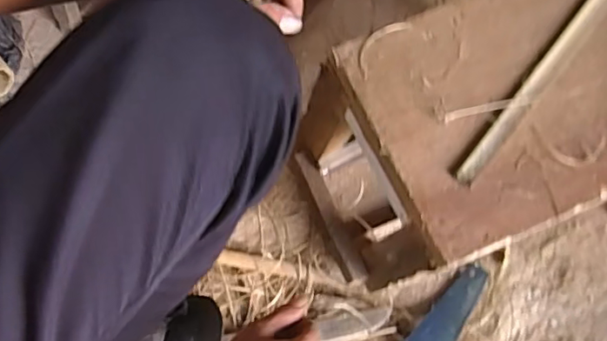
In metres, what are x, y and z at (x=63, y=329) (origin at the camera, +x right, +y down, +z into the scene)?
(-0.127, 0.084, 0.268)

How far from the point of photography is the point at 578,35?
1.919 ft

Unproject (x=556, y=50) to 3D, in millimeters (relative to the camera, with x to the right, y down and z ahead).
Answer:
(219, -103, 575)

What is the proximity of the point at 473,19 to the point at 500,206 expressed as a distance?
7.05 inches

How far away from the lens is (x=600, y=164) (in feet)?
1.814

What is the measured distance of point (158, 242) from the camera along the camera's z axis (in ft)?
0.931

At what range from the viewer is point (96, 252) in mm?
263

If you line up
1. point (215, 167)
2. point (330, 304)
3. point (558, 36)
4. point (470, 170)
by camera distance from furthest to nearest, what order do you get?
point (330, 304) > point (558, 36) > point (470, 170) > point (215, 167)

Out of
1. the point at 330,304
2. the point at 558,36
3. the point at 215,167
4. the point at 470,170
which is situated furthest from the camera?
the point at 330,304

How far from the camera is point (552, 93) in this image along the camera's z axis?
0.563m

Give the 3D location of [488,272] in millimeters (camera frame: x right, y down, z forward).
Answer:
(218, 129, 726)

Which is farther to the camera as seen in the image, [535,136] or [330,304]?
[330,304]

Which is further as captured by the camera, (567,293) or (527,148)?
(567,293)

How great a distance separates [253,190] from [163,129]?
6.8cm

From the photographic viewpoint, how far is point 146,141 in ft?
0.867

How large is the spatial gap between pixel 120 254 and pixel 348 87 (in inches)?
12.72

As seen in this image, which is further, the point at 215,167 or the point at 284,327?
the point at 284,327

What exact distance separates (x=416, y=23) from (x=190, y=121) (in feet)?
1.143

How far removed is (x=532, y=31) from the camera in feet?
1.893

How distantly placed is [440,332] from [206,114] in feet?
1.684

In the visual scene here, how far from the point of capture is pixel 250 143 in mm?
296

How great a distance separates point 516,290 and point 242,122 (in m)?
0.555

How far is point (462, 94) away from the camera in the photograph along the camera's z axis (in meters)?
0.550
